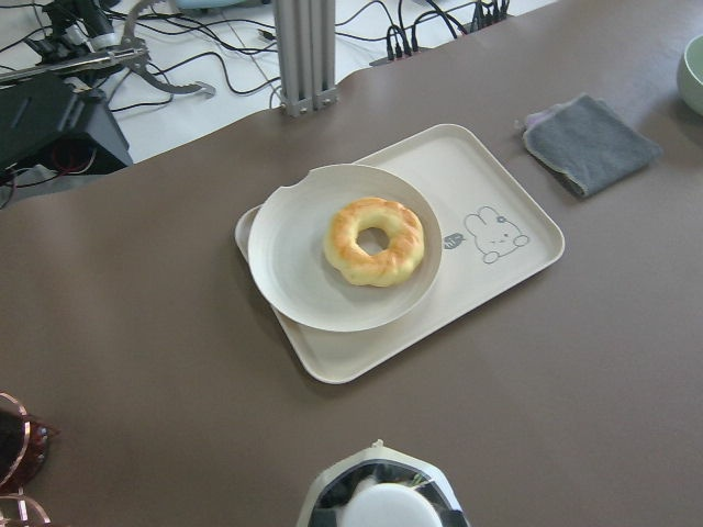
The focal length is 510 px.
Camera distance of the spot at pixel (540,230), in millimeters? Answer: Approximately 564 millimeters.
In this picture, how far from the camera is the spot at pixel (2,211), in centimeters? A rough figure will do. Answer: Approximately 57 centimeters.
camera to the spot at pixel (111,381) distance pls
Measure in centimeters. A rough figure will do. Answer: Approximately 48 centimeters.
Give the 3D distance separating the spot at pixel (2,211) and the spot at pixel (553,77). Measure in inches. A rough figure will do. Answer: Approximately 27 inches.
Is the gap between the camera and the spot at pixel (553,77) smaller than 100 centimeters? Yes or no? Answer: Yes.
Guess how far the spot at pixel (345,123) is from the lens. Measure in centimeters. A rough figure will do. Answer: Approximately 64 centimeters.
